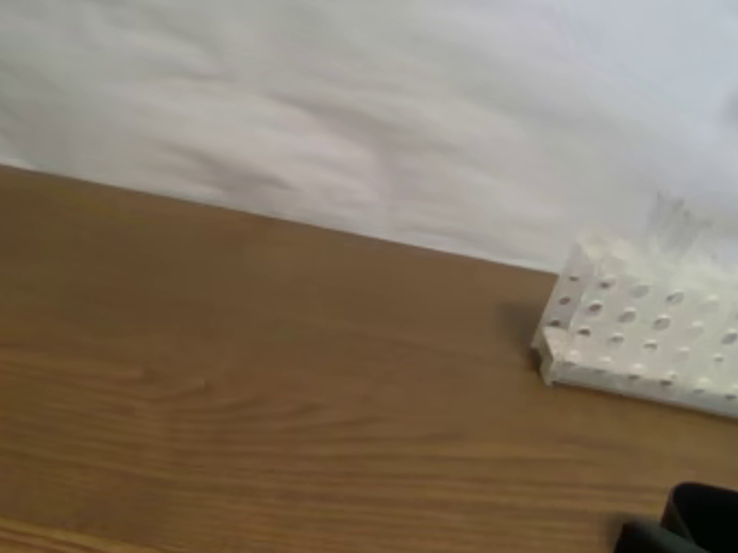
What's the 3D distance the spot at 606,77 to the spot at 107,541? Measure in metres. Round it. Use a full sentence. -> The direct distance between the spot at 606,77 and the spot at 107,541 works out to 0.50m.
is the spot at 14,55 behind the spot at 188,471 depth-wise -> Yes.
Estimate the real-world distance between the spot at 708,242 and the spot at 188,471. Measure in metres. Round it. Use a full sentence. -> Measured in 3D, the distance from the spot at 708,242 to the spot at 188,471 is 0.51m.
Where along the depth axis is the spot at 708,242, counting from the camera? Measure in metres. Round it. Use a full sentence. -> The camera sees the spot at 708,242 at a depth of 0.66m.
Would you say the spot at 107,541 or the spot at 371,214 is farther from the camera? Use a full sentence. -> Comparing how far the spot at 107,541 and the spot at 371,214 are from the camera, the farther is the spot at 371,214.
